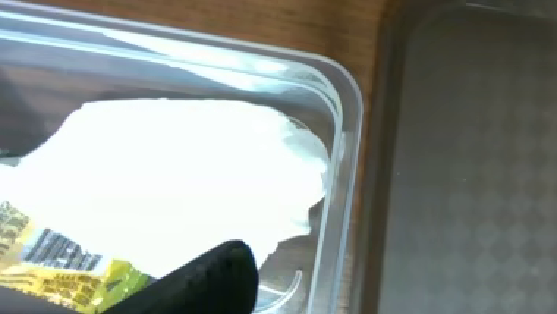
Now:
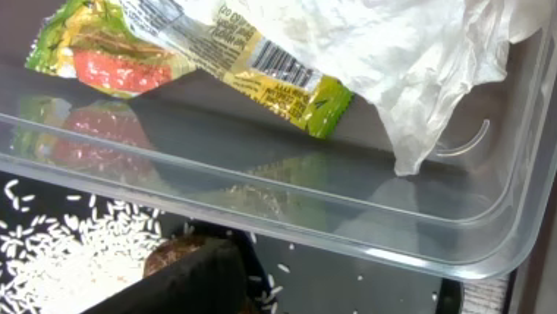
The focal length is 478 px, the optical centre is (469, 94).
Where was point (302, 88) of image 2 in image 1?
[90, 272]
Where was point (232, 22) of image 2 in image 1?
[1, 212]
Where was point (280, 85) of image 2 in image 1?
[62, 274]
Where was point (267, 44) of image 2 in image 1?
[45, 233]
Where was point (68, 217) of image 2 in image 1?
out of view
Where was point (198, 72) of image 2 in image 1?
out of view
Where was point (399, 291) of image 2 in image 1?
out of view
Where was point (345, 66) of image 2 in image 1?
[137, 247]
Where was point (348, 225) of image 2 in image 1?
out of view
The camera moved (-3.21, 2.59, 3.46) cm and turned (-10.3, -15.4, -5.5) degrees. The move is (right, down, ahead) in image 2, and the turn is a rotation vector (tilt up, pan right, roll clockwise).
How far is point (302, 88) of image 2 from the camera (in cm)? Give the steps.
Match in image 1: (90, 272)
Lens distortion: too large to triangulate
Depth by eye ≈ 21.6 cm
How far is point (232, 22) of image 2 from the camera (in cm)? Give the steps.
Match in image 1: (1, 212)
Lens distortion: too large to triangulate
Depth by eye ≈ 21.1 cm
